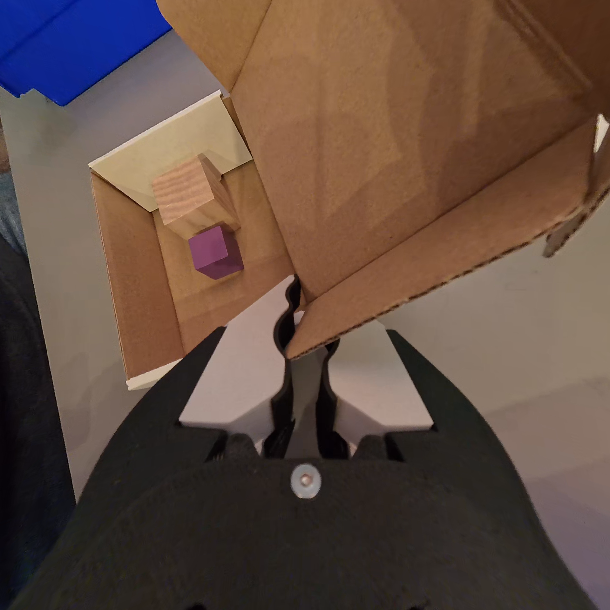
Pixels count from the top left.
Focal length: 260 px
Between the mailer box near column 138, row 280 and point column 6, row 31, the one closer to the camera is the mailer box near column 138, row 280.
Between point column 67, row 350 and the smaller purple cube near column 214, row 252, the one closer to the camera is the smaller purple cube near column 214, row 252.
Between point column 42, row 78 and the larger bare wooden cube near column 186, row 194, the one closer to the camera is the larger bare wooden cube near column 186, row 194.
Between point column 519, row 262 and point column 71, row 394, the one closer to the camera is point column 519, row 262.
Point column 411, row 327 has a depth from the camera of 16.2 cm.
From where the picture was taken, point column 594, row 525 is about 12.5 cm away.
